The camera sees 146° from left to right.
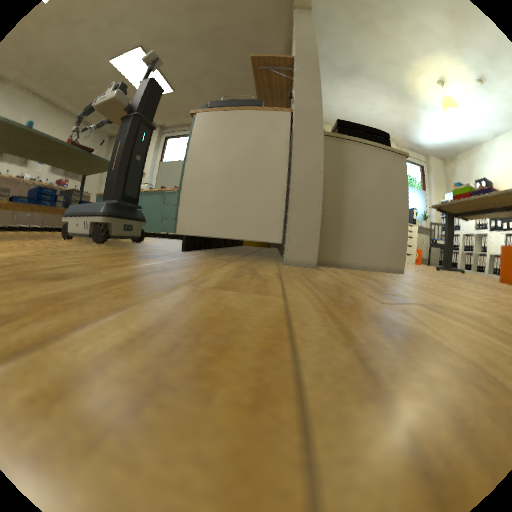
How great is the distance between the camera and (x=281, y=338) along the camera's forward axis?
18.2 cm

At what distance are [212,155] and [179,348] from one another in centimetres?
102.8

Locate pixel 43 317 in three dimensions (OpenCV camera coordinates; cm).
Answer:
(-21.4, 6.2, 11.3)

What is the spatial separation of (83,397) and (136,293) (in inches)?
8.37

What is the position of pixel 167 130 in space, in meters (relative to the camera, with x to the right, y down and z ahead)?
(-2.104, -2.983, 3.807)

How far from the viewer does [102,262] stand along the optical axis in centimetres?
44.0

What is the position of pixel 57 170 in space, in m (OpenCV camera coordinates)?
(-4.199, -1.809, 2.468)

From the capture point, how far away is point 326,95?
2465 millimetres

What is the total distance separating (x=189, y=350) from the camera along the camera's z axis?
0.142 m

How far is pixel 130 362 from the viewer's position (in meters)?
0.108

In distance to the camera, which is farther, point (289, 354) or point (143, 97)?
point (143, 97)

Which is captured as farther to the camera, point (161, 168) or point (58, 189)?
point (161, 168)

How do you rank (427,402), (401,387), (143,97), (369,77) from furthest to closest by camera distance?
(369,77), (143,97), (401,387), (427,402)

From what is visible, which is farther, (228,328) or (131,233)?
(131,233)

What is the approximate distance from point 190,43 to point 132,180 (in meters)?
2.325

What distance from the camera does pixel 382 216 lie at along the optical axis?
89.5 centimetres

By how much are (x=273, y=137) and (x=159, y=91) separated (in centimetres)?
114.2

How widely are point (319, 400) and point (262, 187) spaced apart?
3.111ft

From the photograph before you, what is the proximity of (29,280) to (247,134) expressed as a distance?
3.515ft

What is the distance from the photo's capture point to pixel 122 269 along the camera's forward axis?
1.303 ft

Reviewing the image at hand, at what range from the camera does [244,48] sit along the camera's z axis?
1.641 meters

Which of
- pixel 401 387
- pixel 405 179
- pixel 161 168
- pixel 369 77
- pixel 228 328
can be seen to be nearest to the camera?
pixel 401 387

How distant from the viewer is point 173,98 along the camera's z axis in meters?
2.745
